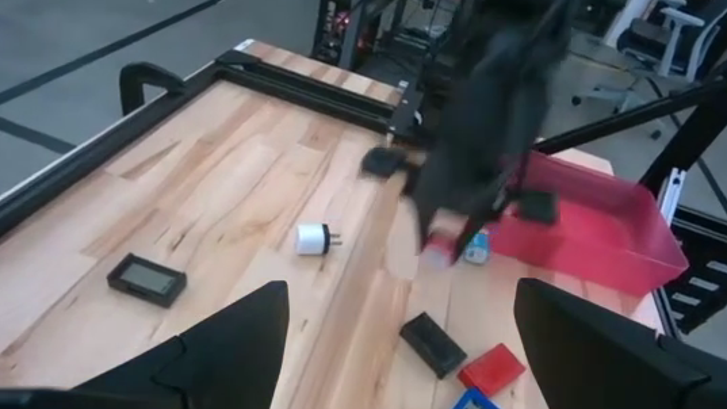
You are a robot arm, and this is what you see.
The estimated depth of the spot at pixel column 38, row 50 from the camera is 246 cm.
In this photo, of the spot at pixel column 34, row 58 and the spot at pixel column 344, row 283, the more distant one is the spot at pixel column 34, row 58.
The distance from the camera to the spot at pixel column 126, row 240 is 47 cm.
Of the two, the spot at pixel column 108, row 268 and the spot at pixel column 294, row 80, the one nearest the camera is the spot at pixel column 108, row 268.
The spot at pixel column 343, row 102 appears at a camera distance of 78 cm.
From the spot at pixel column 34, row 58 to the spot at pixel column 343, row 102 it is 245 cm.
